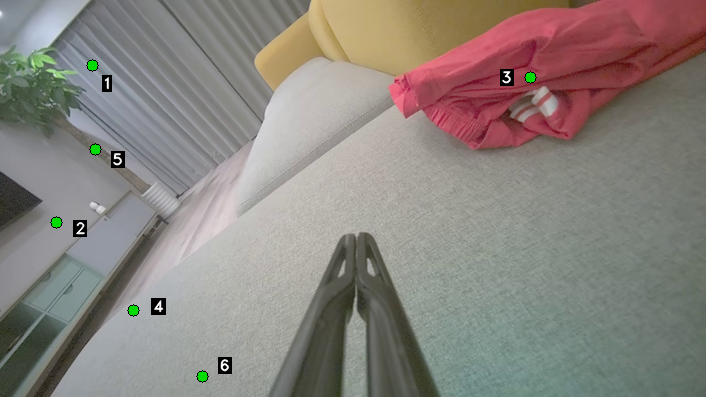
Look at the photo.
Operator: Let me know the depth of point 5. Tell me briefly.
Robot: Approximately 2.89 metres.
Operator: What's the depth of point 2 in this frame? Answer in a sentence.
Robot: I'd estimate 2.29 metres.
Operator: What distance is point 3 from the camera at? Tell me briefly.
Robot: 0.18 metres.
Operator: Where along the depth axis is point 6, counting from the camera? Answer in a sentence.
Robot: The camera is 0.23 metres from point 6.
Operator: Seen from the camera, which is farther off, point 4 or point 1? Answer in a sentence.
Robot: Point 1 is the farther one.
